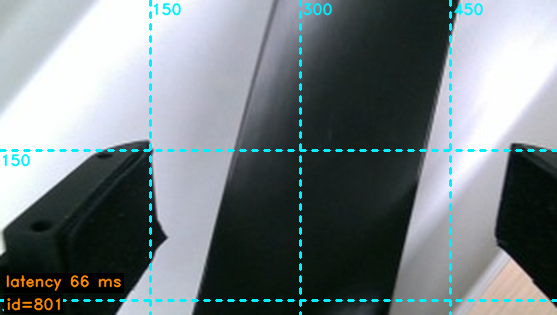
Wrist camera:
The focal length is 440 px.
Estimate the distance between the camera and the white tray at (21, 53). 7.1 inches
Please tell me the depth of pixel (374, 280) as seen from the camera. 4.2 inches
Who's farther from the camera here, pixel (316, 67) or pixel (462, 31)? pixel (462, 31)
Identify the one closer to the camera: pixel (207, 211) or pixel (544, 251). pixel (544, 251)
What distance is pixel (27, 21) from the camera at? 7.1 inches
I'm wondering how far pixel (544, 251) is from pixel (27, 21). 7.7 inches
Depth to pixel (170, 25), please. 7.0 inches
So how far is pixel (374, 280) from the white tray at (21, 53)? 6.5 inches
